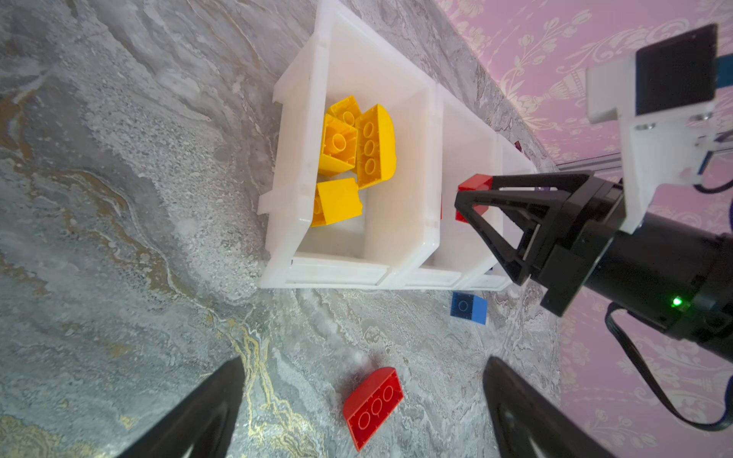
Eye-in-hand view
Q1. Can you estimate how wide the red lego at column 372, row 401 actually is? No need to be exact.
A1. Best guess: 4 centimetres.

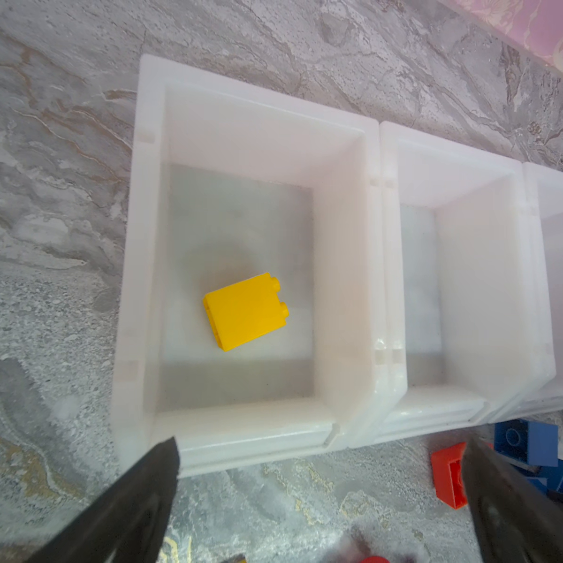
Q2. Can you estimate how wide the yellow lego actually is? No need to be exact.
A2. Best guess: 4 centimetres.

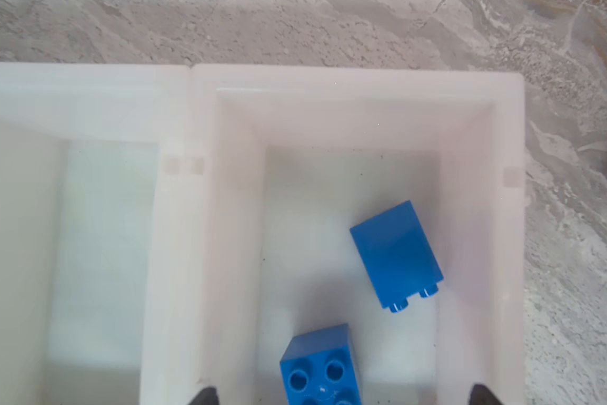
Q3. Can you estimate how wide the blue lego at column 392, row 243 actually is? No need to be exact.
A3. Best guess: 3 centimetres.

